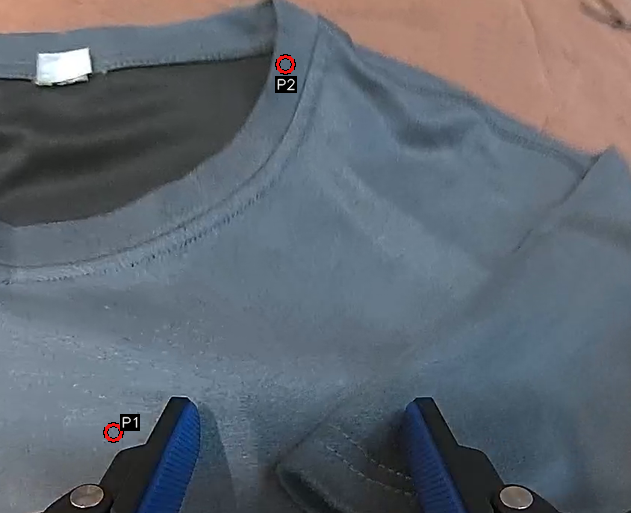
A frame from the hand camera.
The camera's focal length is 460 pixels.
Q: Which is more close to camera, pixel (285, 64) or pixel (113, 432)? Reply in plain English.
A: Going with pixel (113, 432).
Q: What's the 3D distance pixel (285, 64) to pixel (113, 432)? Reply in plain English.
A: 14.2cm or so.
